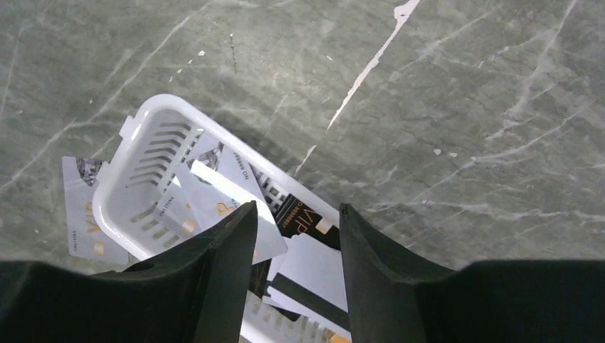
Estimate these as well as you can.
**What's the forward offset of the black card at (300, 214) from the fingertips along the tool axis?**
Around 32mm forward.

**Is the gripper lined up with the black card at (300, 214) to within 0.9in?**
No.

